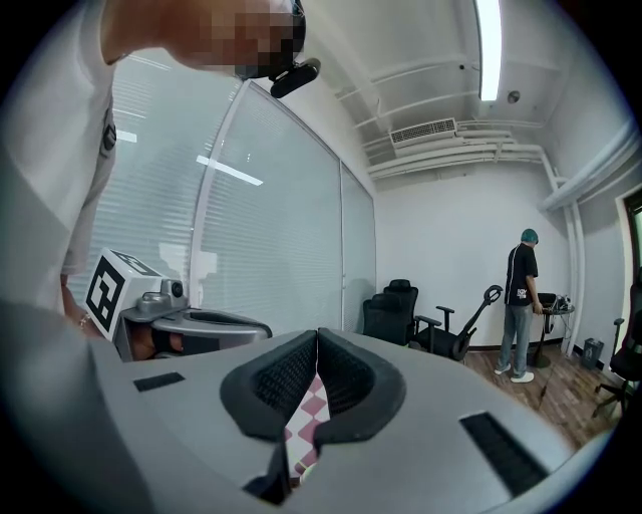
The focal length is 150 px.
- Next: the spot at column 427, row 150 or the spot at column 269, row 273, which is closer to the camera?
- The spot at column 269, row 273
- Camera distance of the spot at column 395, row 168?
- 1.95 m
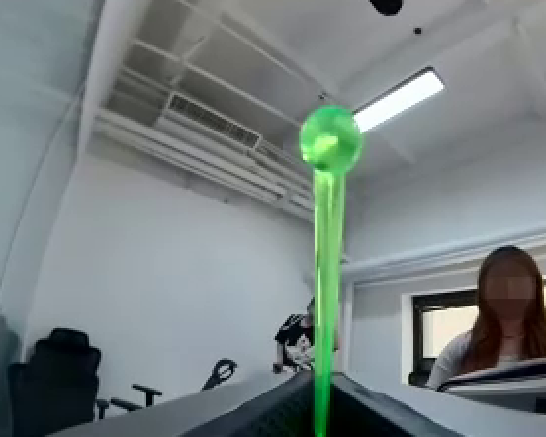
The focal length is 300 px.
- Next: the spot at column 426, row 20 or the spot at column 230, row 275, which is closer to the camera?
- The spot at column 426, row 20
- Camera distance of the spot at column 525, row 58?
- 1.66 m
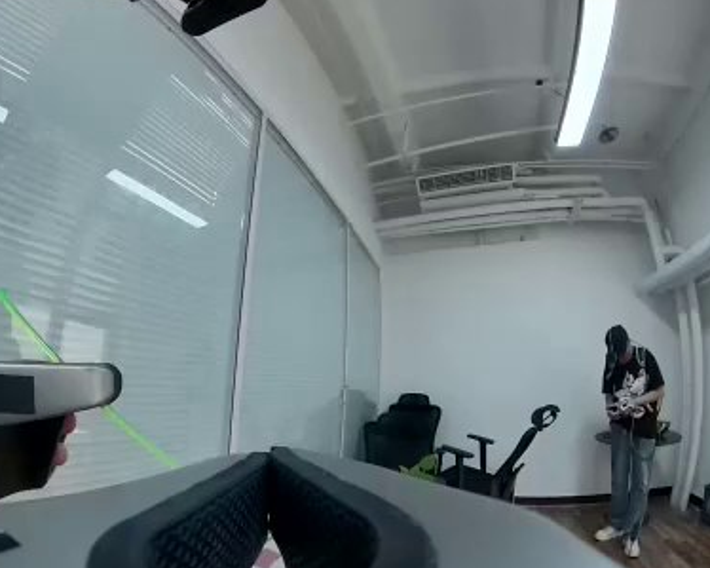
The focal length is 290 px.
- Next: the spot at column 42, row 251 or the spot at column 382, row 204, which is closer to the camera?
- The spot at column 42, row 251
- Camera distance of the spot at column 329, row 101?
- 2.13 m
